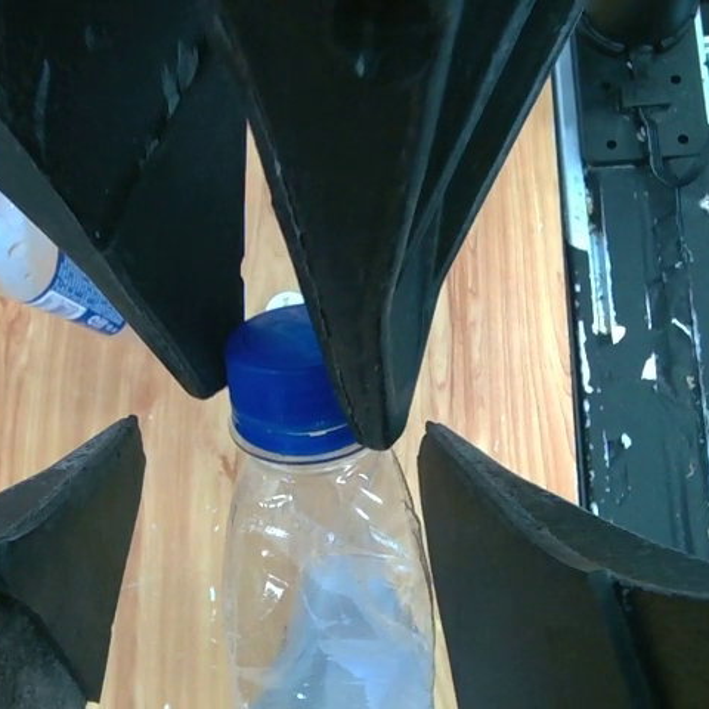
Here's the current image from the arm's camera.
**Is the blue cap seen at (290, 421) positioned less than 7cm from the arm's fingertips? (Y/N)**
Y

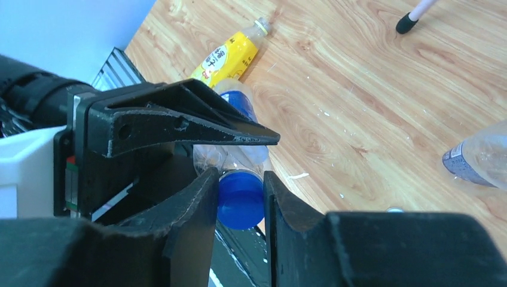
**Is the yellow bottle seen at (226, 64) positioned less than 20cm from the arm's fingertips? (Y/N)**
N

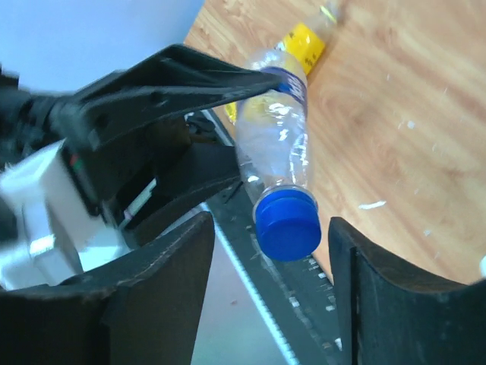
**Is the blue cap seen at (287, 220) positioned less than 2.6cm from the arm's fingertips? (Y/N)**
Y

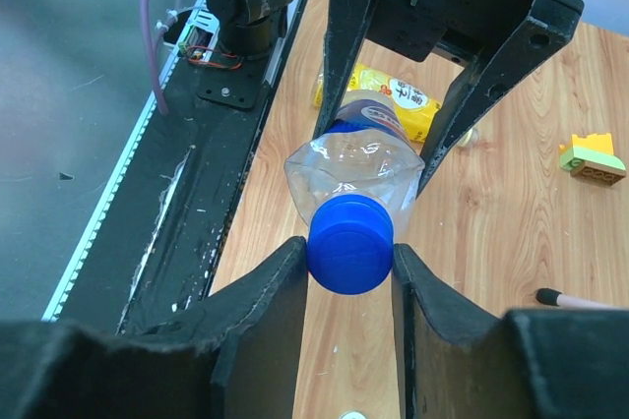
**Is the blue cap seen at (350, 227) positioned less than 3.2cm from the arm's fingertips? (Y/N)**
Y

